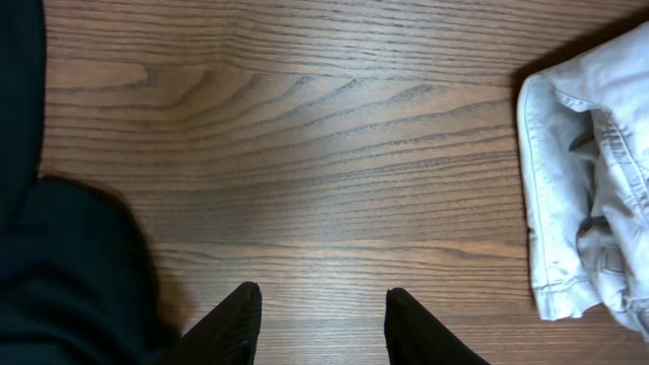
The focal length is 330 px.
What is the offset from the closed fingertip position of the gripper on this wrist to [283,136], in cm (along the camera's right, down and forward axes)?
(-2.8, -6.6, 13.0)

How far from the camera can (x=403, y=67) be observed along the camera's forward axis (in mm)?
219

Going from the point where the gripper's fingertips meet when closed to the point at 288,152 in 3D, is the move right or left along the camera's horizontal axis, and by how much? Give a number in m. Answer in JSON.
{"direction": "left", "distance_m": 0.025}

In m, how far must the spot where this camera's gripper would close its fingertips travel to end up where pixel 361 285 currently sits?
0.182

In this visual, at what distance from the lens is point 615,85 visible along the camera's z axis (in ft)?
0.642

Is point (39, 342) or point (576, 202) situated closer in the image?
point (39, 342)

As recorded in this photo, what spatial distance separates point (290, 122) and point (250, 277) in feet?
0.406

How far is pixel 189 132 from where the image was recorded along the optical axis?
21.8 cm

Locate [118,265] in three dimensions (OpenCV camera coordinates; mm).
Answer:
(-143, 56, 225)

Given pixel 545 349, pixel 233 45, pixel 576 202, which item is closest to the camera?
pixel 233 45

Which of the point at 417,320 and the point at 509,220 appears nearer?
the point at 417,320

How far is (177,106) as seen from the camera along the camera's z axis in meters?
0.212

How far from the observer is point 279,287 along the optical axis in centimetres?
26.1

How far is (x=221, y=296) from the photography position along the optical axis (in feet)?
0.846

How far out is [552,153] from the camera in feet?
0.811

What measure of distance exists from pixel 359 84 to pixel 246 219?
12.4 cm

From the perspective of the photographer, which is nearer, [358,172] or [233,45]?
[233,45]

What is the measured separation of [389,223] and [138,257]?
185mm

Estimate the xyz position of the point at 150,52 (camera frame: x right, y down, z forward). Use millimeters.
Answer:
(-108, -81, 201)

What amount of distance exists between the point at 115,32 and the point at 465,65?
22.4 cm

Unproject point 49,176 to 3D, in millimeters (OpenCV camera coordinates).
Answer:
(-184, -4, 217)

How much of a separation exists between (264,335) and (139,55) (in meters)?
0.227

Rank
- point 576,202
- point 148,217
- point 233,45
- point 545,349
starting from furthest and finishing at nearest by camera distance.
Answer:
point 545,349 → point 576,202 → point 148,217 → point 233,45

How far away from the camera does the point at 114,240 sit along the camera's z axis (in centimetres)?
22.3

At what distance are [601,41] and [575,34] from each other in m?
0.021

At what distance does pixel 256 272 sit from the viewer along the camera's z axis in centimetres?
25.5

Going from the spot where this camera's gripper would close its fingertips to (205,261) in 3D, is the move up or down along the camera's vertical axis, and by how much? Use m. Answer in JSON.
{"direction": "down", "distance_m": 0.025}
